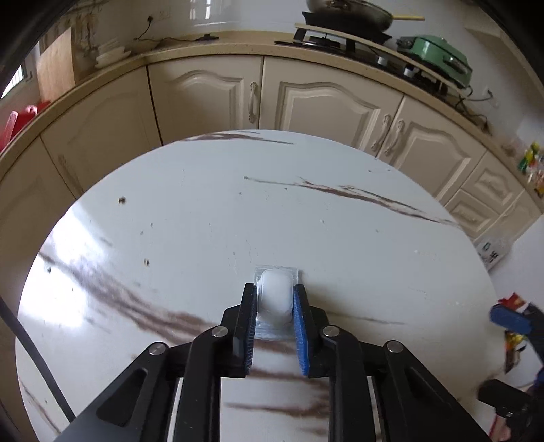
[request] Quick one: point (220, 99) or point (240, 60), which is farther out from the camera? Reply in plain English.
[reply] Point (220, 99) is further away.
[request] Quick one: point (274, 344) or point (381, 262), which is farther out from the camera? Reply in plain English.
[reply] Point (381, 262) is further away.
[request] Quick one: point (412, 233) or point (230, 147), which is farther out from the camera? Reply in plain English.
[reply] Point (230, 147) is further away.
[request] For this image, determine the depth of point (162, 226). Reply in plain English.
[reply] Its depth is about 6.6 inches.
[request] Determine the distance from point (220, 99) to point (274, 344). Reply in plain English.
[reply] I get 27.9 inches.
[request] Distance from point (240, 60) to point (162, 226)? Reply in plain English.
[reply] Somewhere around 22.8 inches.
